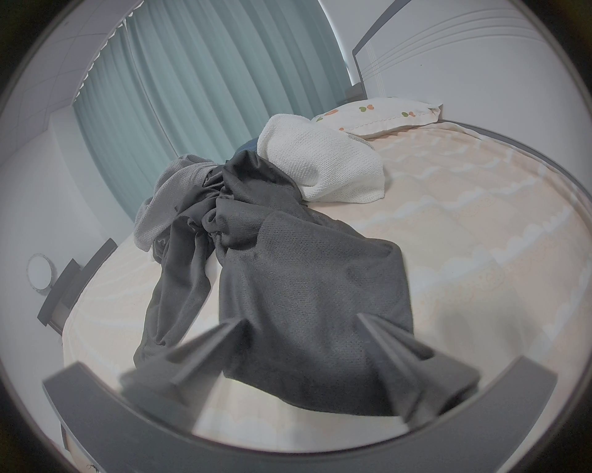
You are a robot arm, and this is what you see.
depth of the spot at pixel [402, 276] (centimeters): 9.0
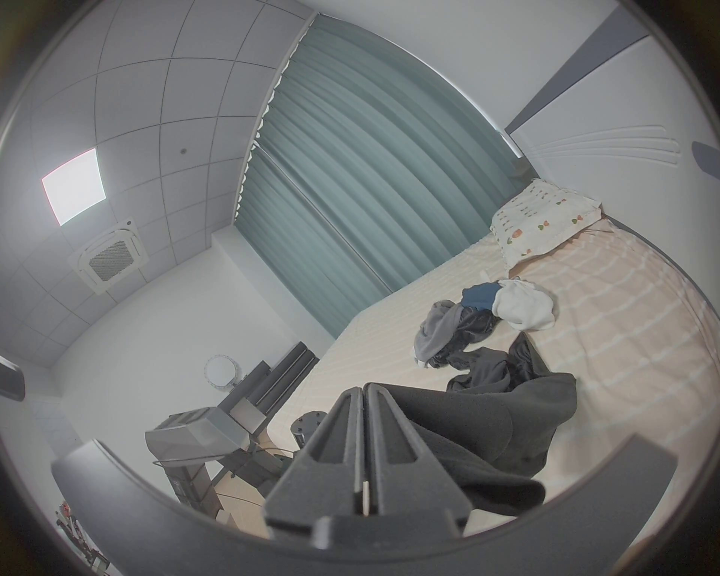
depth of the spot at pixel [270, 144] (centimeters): 186.2
